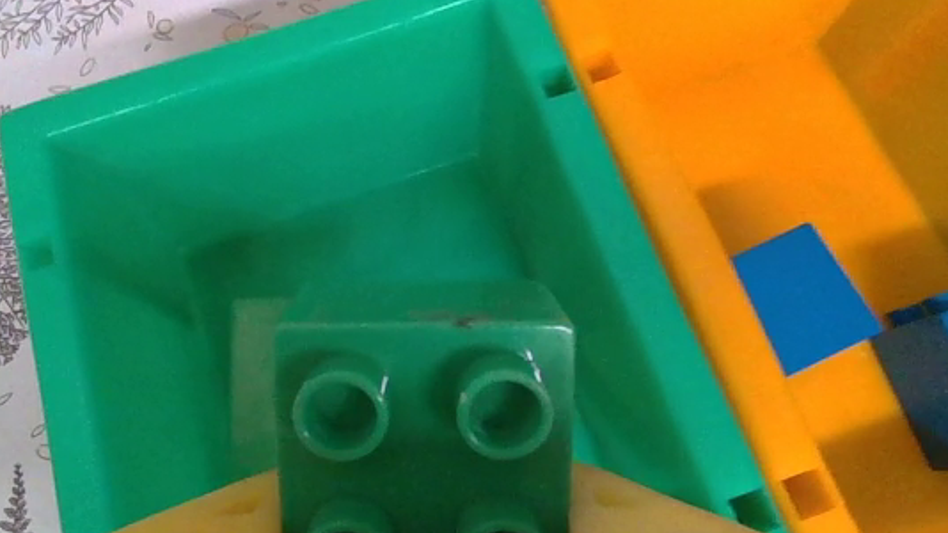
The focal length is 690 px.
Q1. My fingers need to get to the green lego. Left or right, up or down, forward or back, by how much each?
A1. left 0.0 cm, up 2.2 cm and back 1.1 cm

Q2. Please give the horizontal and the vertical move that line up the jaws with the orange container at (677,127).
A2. right 8.1 cm and up 1.1 cm

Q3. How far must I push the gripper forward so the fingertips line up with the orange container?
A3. 14.7 cm

